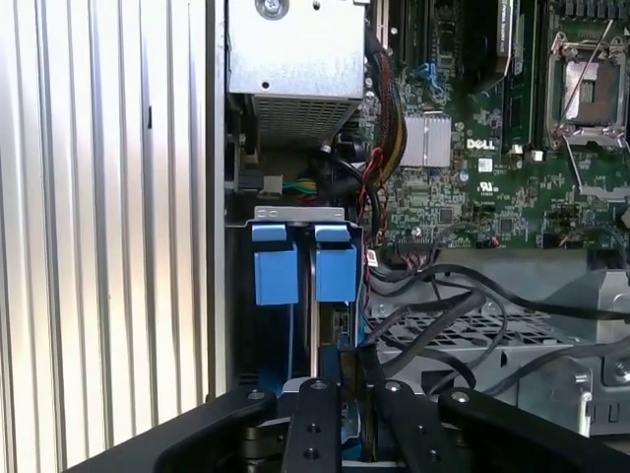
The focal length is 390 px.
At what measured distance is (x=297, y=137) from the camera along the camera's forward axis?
0.272m

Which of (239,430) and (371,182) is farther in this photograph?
(371,182)

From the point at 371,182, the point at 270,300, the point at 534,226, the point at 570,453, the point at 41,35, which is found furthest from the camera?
the point at 534,226

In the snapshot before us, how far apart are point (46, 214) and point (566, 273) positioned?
0.474 metres

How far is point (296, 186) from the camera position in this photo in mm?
257

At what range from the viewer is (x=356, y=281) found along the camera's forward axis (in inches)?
7.84

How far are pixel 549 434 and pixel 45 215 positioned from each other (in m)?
0.361

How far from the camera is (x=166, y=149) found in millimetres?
327

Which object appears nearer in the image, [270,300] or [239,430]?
[239,430]

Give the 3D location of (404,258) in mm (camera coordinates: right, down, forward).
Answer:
(78, 14, 337)

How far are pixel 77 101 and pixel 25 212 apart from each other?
100 mm

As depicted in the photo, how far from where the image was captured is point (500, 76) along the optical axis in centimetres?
27.8

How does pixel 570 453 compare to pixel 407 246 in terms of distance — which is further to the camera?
pixel 407 246

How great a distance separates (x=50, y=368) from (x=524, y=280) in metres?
0.432

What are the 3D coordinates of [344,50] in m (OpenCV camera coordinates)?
(0.014, -0.088, 0.180)

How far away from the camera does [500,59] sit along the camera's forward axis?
0.271 metres

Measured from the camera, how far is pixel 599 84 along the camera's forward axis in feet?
1.167

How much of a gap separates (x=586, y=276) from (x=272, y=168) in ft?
0.850

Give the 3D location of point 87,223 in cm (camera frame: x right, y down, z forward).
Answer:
(-18.8, -1.5, 32.0)

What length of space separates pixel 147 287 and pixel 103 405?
10.8 cm

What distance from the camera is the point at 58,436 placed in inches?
12.78

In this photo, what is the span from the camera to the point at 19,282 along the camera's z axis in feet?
1.031

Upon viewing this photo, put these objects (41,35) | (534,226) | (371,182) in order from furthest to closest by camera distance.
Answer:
(534,226), (41,35), (371,182)
